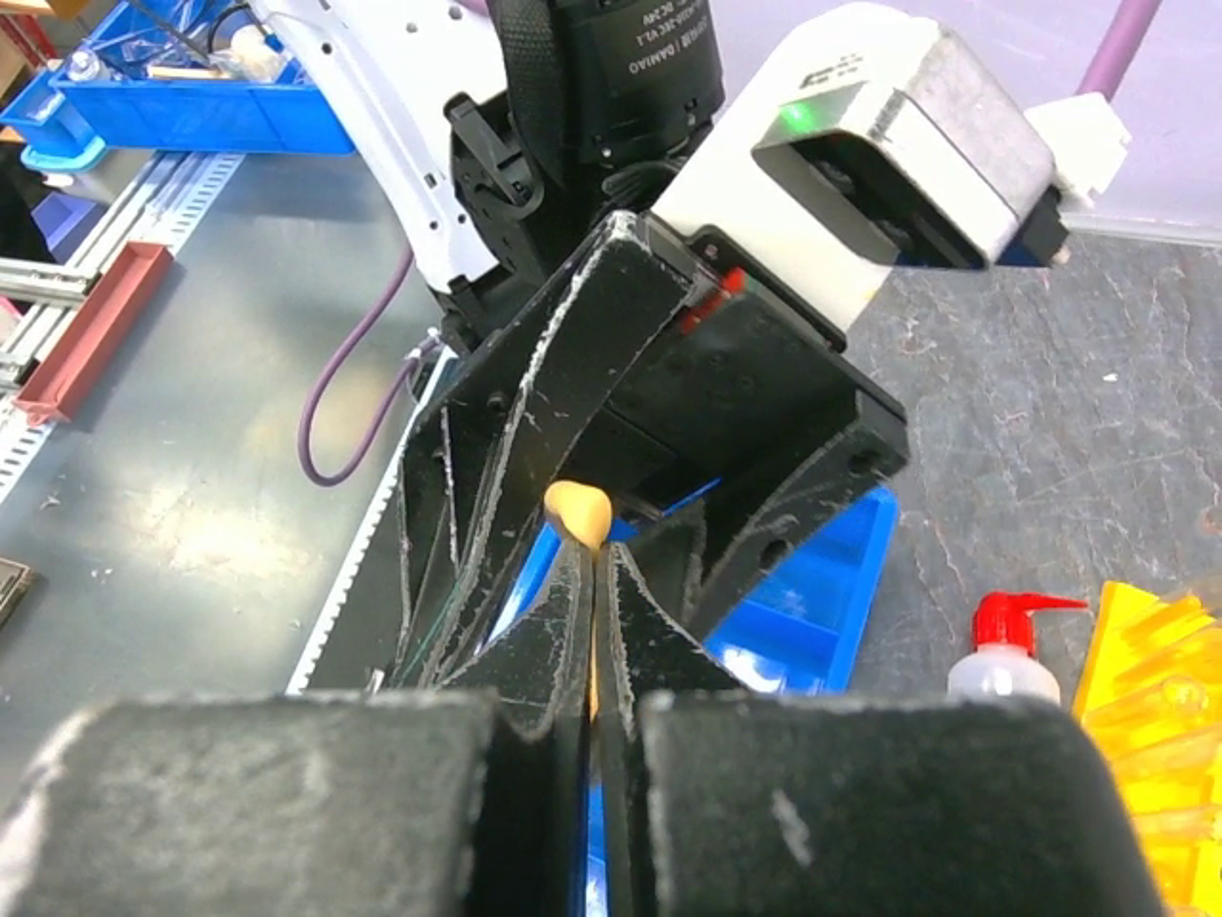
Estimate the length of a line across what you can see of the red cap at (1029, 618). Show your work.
Real span ≈ 3.4 cm
Opposite edges: (1025, 651), (1033, 594)
Span in the image = sqrt((1033 - 1025)^2 + (651 - 594)^2) = 58 px
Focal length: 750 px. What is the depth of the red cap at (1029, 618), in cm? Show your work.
Distance from the camera = focal length * real span / span in the image = 750 * 3.4 / 58 = 44.0 cm
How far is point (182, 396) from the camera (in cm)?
67.9
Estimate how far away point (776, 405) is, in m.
0.187
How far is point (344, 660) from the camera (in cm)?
53.4
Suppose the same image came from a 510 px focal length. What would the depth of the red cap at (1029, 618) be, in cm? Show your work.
Distance from the camera = focal length * real span / span in the image = 510 * 3.4 / 58 = 29.9 cm
